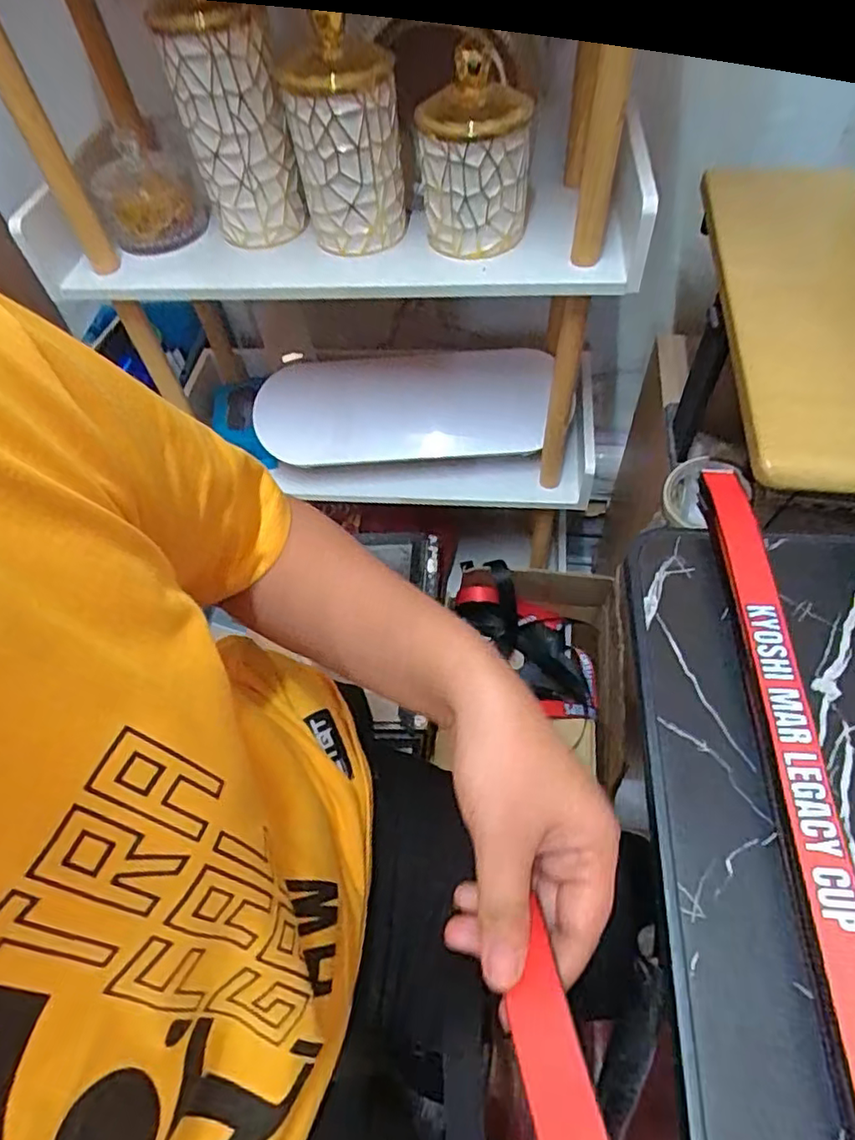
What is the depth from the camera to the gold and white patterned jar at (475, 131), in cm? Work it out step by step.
Edge pixels: (472, 29), (471, 260)
True size parallel to the image plane ≈ 23.5 cm
Apparent size = √((472 − 471)² + (260 − 29)²) = 231 px
Focal length ≈ 610 px
Depth = focal length × true size / apparent size = 610 × 23.5 / 231 = 62.1 cm
